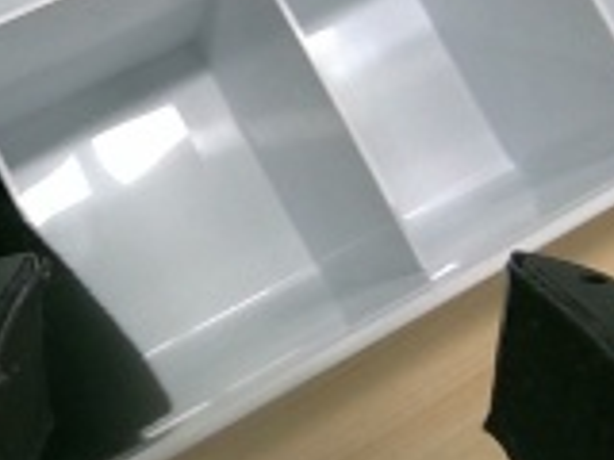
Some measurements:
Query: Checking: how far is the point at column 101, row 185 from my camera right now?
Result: approximately 20.0 centimetres
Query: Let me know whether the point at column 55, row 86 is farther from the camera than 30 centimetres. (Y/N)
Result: N
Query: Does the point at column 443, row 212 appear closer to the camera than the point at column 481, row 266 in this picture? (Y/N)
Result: N
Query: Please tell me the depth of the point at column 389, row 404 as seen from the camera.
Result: approximately 21.4 centimetres
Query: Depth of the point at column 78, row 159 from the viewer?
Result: approximately 19.9 centimetres
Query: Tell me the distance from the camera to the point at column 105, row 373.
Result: approximately 11.4 centimetres
